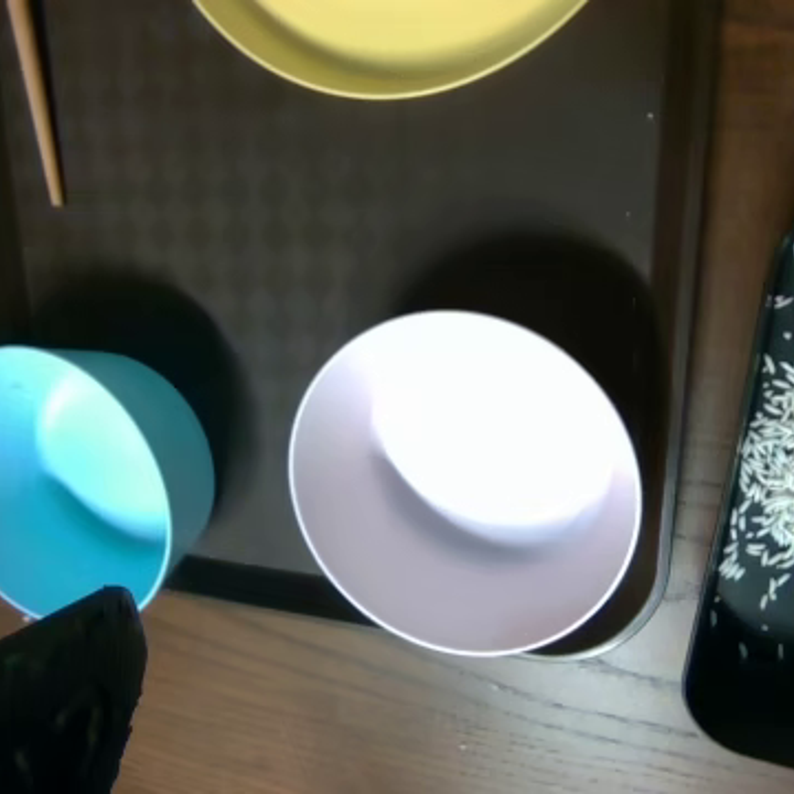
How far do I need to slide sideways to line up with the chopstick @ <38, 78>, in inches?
7.3 inches left
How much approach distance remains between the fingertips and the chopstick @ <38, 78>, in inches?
9.7 inches
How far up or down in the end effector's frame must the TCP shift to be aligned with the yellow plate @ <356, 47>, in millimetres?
78 millimetres up
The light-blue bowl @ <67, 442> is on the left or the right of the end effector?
Left
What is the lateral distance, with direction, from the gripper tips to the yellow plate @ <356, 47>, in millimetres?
47 millimetres left
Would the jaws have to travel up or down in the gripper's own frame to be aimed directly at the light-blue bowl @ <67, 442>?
Down
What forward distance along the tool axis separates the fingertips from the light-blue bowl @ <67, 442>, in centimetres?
21.9 centimetres
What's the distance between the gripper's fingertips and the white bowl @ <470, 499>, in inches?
7.3 inches
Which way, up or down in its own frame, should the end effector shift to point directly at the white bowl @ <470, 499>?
Down
